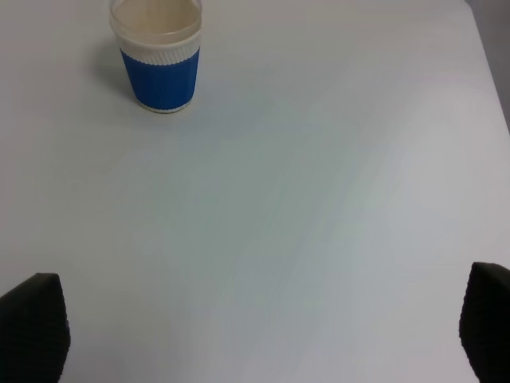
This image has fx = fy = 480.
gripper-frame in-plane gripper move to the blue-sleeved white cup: 6.1 cm to the left / 3.3 cm up
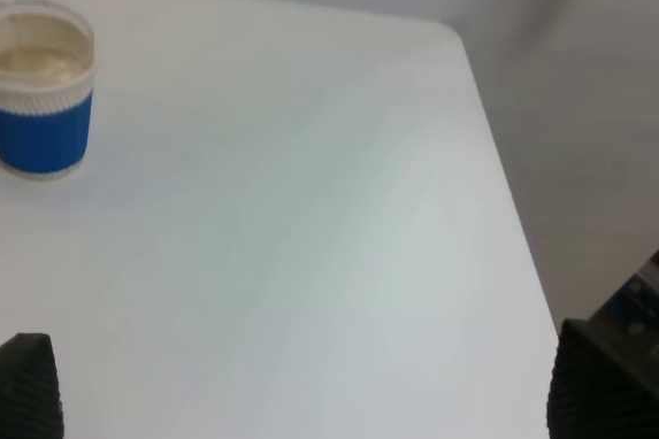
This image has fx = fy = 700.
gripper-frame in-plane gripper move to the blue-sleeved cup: 11.5 cm to the left / 0.2 cm up
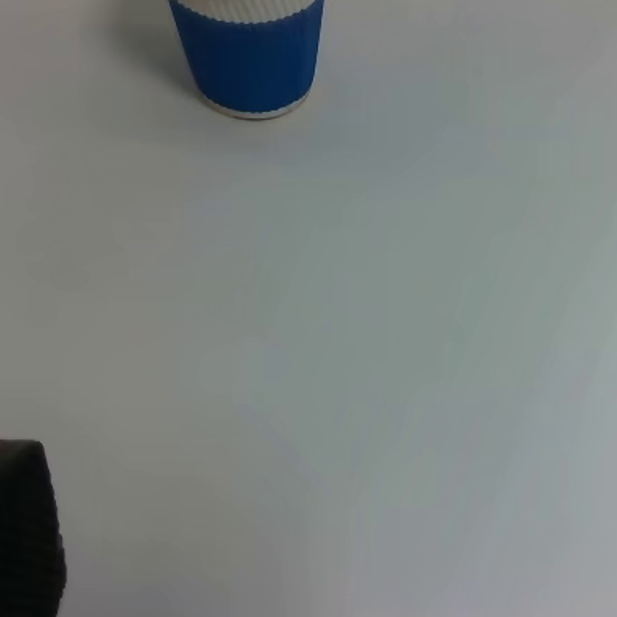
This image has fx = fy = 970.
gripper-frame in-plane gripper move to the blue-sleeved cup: 6.0 cm to the left / 3.3 cm up
